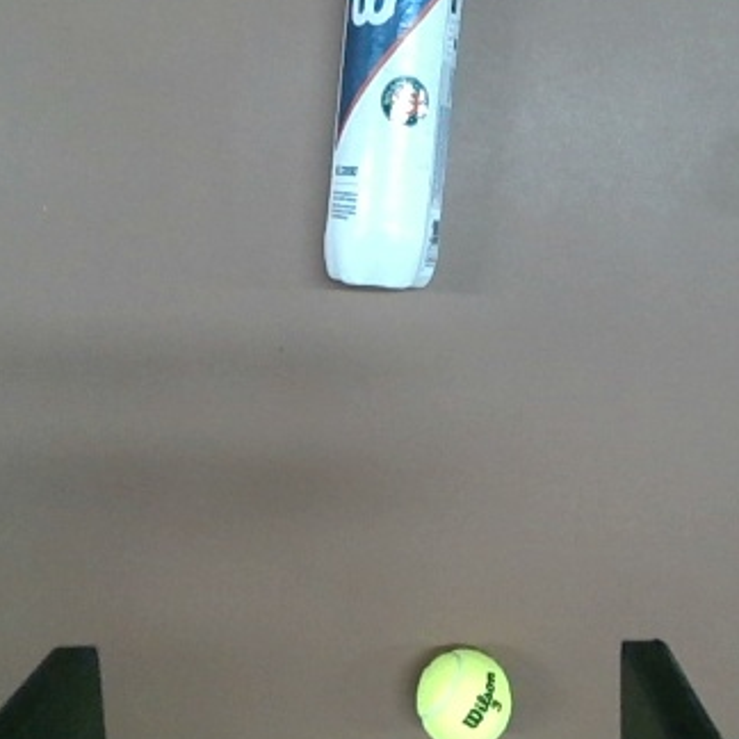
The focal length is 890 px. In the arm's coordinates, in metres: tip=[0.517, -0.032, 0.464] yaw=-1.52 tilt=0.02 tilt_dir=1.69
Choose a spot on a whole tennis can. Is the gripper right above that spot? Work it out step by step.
Whole tennis can: pixel (398, 117)
Spot straight below the gripper: (410, 340)
Offset right in the picture ≈ -0.005 m
Offset up in the picture ≈ 0.147 m
Picture right, in the arm's axes = (cos(yaw), sin(yaw)) = (cos(-1.52), sin(-1.52)) = (0.051, -0.999)
Picture up, in the arm's axes = (-sin(yaw), cos(yaw)) = (0.999, 0.051)
Move = offset right × picture right + offset up × picture up = -0.005 × (0.051, -0.999) + 0.147 × (0.999, 0.051) = (0.147, 0.012) m
Target = tip + move = (0.517, -0.032) + (0.147, 0.012) = (0.664, -0.020) m
Length of the move = √(0.147² + 0.012²) = 0.147 m
Lined up (within 0.02 m)? 0.147 ≥ 0.02, so no
